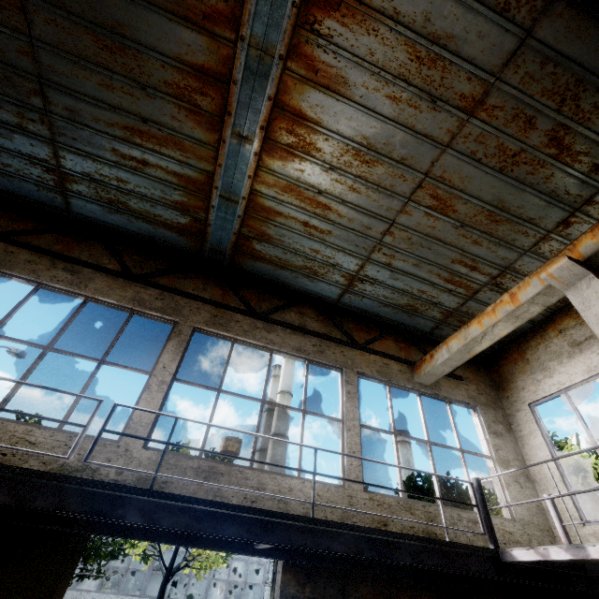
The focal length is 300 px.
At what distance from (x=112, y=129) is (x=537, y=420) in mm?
11876

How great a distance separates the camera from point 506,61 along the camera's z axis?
461 cm

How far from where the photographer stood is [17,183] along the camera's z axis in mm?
6832

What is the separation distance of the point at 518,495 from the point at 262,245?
8.42 metres

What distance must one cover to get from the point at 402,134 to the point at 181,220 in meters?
5.20

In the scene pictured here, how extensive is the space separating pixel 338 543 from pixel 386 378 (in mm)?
5105

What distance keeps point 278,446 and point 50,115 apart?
131 ft

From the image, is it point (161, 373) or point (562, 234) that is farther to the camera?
point (562, 234)

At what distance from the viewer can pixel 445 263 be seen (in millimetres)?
7371

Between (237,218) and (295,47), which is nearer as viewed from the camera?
(295,47)

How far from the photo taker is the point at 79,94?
17.9 feet

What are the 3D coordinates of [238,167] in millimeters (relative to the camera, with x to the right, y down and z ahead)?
(-1274, -2753, 6227)

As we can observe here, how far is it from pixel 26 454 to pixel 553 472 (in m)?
10.4

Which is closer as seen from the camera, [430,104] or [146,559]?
[430,104]

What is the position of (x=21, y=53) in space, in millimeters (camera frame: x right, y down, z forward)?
(-4698, -4159, 5070)

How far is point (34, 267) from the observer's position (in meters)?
6.26

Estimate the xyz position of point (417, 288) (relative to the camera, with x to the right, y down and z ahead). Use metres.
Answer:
(3.18, -0.29, 8.04)

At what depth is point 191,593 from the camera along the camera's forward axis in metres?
20.7

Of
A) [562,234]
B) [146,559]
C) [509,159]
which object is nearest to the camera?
[509,159]

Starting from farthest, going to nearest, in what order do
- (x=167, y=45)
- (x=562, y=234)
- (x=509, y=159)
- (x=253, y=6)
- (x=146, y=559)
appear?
1. (x=146, y=559)
2. (x=562, y=234)
3. (x=509, y=159)
4. (x=167, y=45)
5. (x=253, y=6)

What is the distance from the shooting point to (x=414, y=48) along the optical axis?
4.62 metres

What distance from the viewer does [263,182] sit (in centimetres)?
640

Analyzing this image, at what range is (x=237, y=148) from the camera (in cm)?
596
